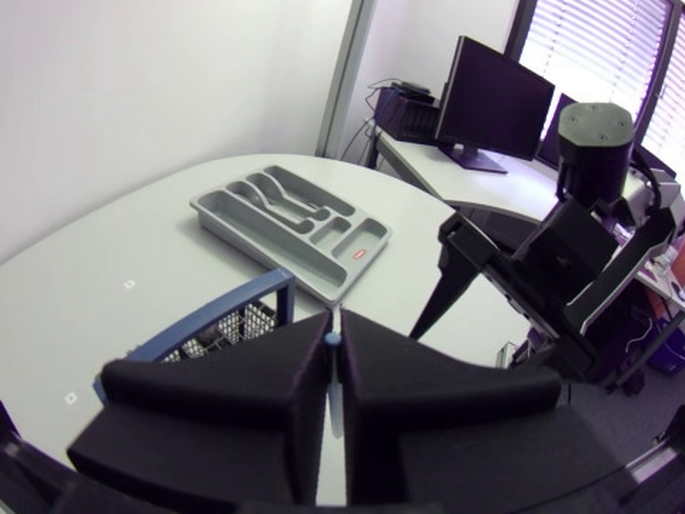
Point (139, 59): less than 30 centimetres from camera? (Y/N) N
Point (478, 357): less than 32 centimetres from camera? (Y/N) N
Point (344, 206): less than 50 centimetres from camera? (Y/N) N
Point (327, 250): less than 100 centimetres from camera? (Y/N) Y
